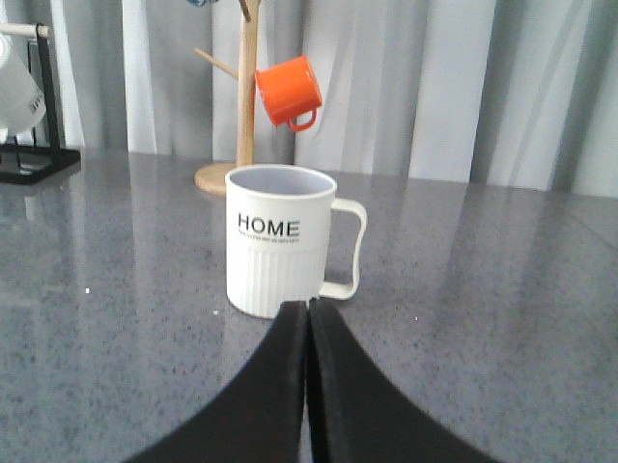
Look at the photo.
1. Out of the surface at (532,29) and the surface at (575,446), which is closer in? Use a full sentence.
The nearer to the camera, of the surface at (532,29) and the surface at (575,446), is the surface at (575,446).
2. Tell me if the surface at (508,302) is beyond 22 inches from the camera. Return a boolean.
False
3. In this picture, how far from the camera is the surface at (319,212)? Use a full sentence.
The distance from the camera to the surface at (319,212) is 13.1 inches.
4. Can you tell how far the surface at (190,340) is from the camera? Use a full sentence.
The surface at (190,340) lies at roughly 12.8 inches from the camera.
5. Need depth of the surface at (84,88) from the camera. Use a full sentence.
The image puts the surface at (84,88) at a depth of 29.5 inches.
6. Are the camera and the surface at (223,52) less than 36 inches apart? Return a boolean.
True
